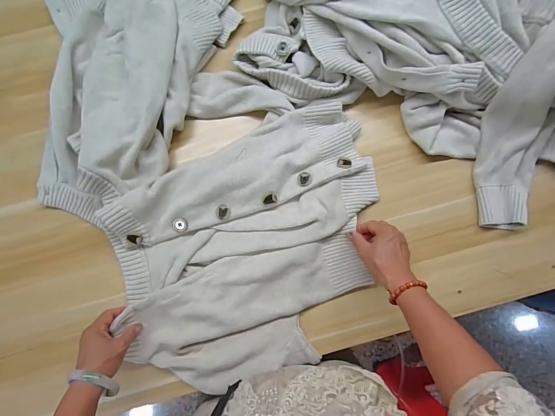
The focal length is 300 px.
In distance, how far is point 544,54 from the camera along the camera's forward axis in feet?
1.516

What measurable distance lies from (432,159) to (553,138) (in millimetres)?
209

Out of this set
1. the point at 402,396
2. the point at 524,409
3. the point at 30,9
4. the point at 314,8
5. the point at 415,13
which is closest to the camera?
the point at 524,409

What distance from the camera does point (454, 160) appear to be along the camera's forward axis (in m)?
0.570

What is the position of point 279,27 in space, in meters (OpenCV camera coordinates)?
(0.003, -0.344, 0.570)

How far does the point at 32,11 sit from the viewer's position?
81.8cm

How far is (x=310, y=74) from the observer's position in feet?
1.858

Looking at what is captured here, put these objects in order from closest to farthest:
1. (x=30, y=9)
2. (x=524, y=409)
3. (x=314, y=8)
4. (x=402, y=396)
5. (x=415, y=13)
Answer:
(x=524, y=409) → (x=415, y=13) → (x=314, y=8) → (x=30, y=9) → (x=402, y=396)

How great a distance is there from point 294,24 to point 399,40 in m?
0.207

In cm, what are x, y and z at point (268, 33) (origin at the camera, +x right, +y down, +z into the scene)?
(-1.7, -33.5, 57.5)

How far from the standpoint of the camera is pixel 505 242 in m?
0.551

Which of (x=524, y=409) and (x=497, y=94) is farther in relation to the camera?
(x=497, y=94)

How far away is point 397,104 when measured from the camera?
0.581 meters

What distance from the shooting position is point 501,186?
54.9cm

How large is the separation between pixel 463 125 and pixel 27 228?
83.3 cm

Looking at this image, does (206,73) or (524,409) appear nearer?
(524,409)

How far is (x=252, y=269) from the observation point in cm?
52.6

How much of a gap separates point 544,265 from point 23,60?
1.074 meters

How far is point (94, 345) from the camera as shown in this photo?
43.7cm

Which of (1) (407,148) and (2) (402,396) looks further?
(2) (402,396)

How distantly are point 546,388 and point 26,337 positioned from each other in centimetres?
168.1

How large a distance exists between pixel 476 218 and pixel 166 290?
0.575 meters

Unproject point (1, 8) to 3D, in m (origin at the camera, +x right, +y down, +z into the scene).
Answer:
(-0.711, -0.514, 0.771)
